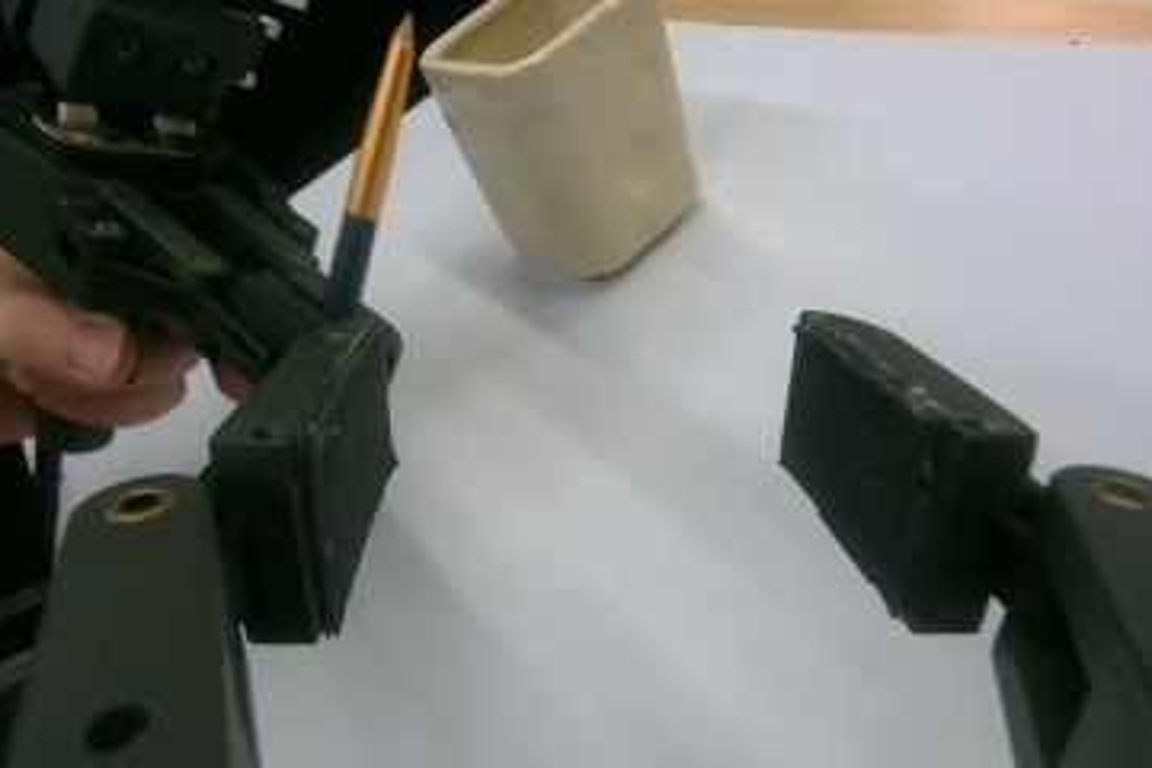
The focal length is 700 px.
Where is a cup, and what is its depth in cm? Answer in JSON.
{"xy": [552, 78], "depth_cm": 25.2}
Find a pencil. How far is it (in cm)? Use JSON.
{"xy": [344, 280], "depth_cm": 16.3}
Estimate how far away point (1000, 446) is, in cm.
7.2
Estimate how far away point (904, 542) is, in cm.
8.0
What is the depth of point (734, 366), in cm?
26.3
